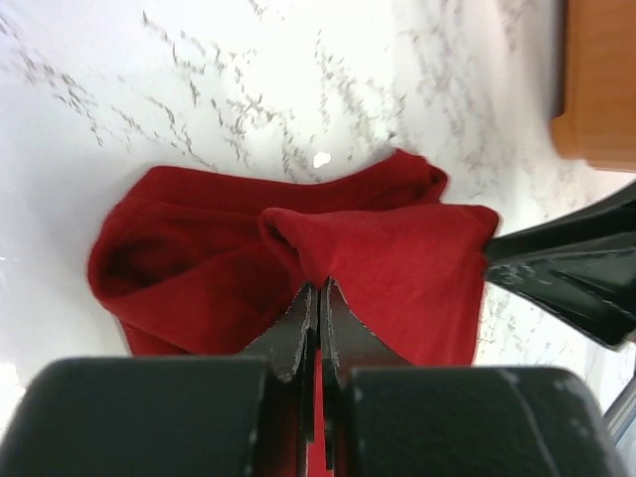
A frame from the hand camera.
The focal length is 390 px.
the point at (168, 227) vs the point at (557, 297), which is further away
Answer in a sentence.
The point at (557, 297), it's more distant.
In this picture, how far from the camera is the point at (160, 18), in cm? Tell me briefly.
Maybe 16.7 cm.
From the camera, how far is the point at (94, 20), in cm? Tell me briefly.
Close to 15.4 cm.
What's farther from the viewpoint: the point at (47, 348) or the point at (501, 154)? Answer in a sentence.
The point at (501, 154), it's more distant.
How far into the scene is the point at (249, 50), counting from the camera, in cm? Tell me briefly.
19.2 cm or so.
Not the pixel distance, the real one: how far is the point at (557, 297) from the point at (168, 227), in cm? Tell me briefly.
Straight line: 21.8 cm.
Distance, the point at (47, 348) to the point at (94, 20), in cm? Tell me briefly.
Somewhere around 13.7 cm.
